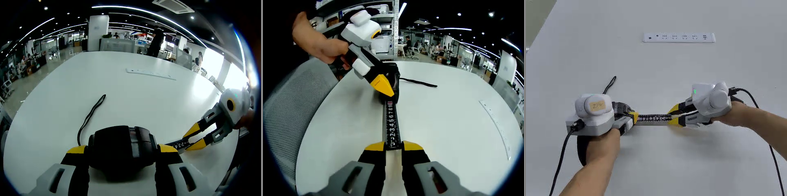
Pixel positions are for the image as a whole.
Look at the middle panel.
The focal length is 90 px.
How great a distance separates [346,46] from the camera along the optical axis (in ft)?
0.390

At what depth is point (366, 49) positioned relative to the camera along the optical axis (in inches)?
7.38

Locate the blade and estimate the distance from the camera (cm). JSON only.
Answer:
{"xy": [391, 123], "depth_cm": 14.6}

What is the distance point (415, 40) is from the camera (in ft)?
15.111

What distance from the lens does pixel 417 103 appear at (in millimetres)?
212

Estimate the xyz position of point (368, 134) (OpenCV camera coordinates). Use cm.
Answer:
(-4.8, 6.1, 14.3)

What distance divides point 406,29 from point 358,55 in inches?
245.86

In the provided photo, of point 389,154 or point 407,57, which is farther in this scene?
point 407,57

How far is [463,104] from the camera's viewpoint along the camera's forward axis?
0.208 m

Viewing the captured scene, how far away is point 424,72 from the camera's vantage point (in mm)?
384

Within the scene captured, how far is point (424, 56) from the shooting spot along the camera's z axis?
15.366 ft

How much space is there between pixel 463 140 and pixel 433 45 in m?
6.297

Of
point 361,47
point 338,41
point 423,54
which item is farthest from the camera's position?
point 423,54

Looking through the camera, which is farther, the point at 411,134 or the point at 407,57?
the point at 407,57

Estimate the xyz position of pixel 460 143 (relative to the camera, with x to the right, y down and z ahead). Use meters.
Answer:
(0.129, 0.085, 0.118)

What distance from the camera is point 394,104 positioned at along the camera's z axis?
0.183 m

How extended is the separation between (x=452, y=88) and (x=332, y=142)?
399 millimetres

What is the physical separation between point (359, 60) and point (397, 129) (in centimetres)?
13.7
